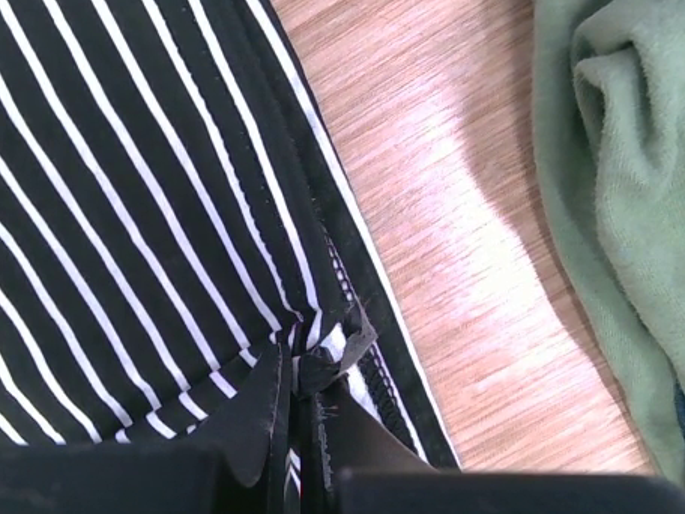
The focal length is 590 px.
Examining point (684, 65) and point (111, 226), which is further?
point (111, 226)

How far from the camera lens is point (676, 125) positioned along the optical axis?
4.16 inches

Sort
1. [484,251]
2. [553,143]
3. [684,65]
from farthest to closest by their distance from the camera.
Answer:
[484,251]
[553,143]
[684,65]

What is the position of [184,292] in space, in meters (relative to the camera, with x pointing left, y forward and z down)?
(0.042, 0.153, 0.009)

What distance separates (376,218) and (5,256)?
96 millimetres

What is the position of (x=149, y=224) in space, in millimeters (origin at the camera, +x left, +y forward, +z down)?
(49, 148, -8)

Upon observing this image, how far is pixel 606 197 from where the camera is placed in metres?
0.110

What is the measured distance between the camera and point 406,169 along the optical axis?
0.486 ft

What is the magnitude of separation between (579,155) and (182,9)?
3.73 inches

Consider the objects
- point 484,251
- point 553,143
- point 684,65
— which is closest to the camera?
point 684,65

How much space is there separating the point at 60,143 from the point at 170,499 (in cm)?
12.5

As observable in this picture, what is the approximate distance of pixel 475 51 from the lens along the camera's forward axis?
0.144 metres

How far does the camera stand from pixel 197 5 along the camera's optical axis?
13.6cm

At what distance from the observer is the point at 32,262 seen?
0.147m

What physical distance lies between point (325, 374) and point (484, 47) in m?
0.086

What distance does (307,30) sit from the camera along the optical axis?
0.458 feet

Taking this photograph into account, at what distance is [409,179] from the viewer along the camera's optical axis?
0.488 feet

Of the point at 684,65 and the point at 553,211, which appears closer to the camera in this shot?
the point at 684,65

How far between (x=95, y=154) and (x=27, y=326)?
0.166 ft

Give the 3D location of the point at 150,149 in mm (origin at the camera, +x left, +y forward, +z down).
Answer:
(47, 143, -26)

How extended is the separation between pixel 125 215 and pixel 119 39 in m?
0.041

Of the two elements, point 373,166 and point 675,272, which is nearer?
point 675,272

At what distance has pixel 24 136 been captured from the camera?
0.140 metres
